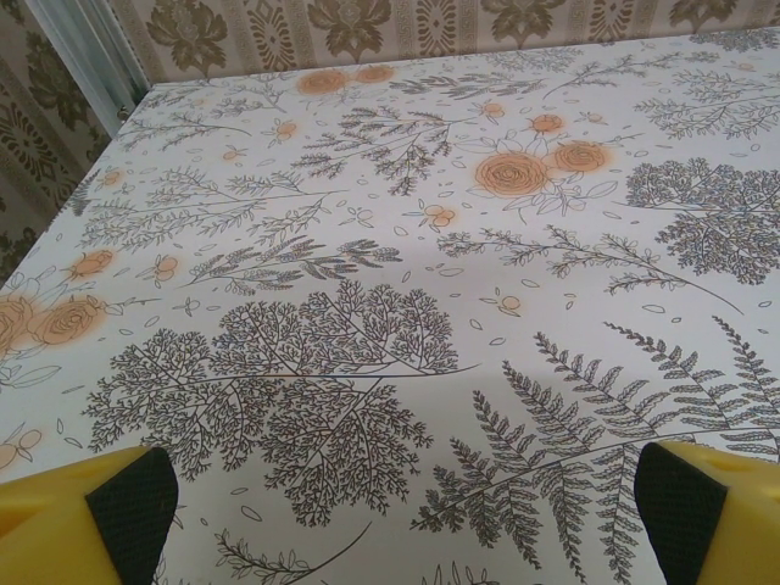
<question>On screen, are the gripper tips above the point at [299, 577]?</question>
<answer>yes</answer>
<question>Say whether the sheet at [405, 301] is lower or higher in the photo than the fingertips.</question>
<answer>higher</answer>
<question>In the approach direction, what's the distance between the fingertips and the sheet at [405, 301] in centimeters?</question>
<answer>12.5</answer>
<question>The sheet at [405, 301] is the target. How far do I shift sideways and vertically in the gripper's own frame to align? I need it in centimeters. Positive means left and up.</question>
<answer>[-0.3, -2.6]</answer>
